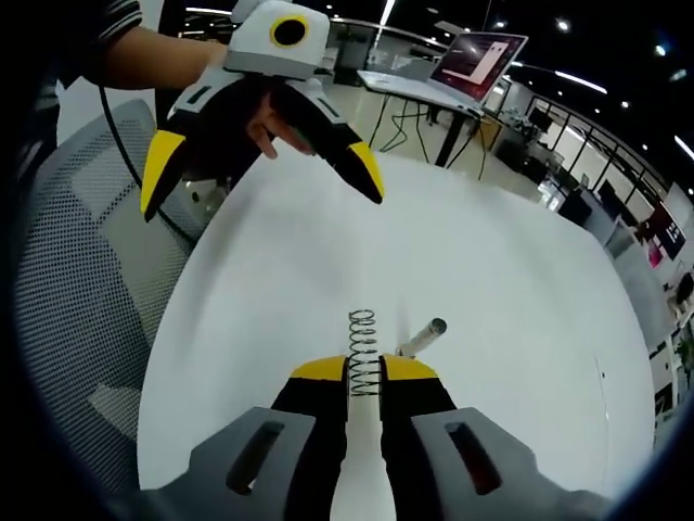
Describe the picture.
In an office, a gripper with yellow-tipped fingers holds a metal spring over a white table while a person holds a similar gripper at the upper left.
I want to know how far the spot at pixel (266, 246) is from the camera.
22.0cm
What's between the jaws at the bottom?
It's a metal coil spring.
I need to know: is the point at pixel (420, 338) over 6cm from the camera?
yes
What is the Euclidean distance between the spot at pixel (372, 409) and the point at pixel (420, 338)?
6.4cm
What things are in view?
A metal spring, a small metallic cylinder, two yellow-tipped grippers, a white table, a grey mesh chair and a laptop are in view.
